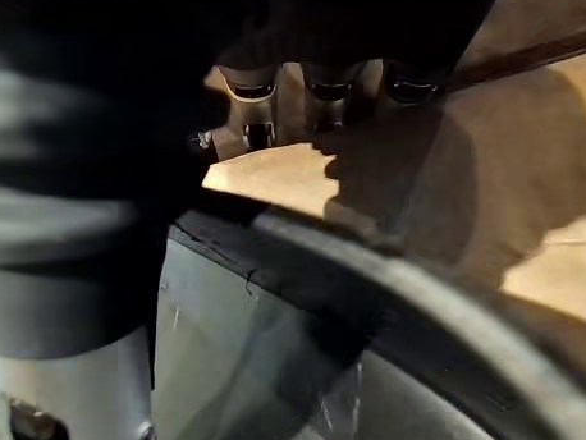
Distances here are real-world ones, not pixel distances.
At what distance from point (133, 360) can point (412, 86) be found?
104 mm

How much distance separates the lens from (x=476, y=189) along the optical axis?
126mm

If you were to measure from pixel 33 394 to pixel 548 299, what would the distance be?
4.58 inches

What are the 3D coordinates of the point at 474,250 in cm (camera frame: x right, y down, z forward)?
(5.3, 0.9, 11.6)

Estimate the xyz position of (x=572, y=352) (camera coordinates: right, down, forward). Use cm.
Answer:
(6.7, 3.2, 9.4)

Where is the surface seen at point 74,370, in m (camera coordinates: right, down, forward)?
(-0.034, 0.024, 0.064)

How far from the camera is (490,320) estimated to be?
10.1 cm

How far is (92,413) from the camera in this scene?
0.069m

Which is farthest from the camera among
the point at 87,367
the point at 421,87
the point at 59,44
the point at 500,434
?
the point at 421,87

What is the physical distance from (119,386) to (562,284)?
0.109 metres

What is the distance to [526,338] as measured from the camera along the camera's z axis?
0.097 metres

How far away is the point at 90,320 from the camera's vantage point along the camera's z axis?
0.197 ft

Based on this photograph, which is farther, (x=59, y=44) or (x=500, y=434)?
(x=500, y=434)

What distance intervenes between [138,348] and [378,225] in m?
0.079

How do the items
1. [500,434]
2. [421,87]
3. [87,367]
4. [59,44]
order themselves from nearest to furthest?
[59,44] → [87,367] → [500,434] → [421,87]

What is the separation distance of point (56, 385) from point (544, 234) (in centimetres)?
12.3

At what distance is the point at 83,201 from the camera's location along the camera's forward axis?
0.171 feet

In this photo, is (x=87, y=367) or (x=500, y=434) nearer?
(x=87, y=367)

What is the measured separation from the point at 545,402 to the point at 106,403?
0.091 metres

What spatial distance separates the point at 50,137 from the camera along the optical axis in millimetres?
46

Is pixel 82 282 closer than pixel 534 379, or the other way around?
pixel 82 282

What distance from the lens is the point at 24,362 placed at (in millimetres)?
61

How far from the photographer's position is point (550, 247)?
112 millimetres
